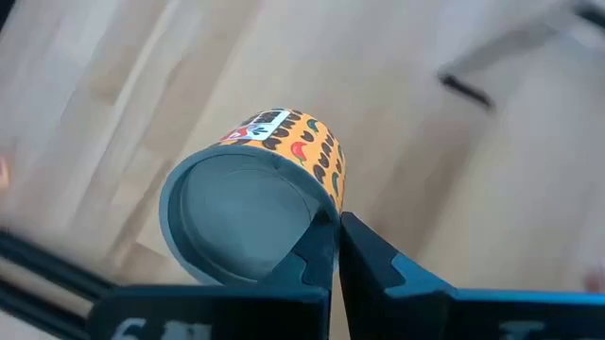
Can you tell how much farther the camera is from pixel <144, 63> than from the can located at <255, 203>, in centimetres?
23.6

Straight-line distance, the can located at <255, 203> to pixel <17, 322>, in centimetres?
43.5

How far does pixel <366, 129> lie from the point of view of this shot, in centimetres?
36.9

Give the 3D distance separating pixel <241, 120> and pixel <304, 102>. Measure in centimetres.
7.8

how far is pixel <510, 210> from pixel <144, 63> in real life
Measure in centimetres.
48.1

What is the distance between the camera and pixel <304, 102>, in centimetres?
36.4

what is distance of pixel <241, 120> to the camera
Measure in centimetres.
36.2

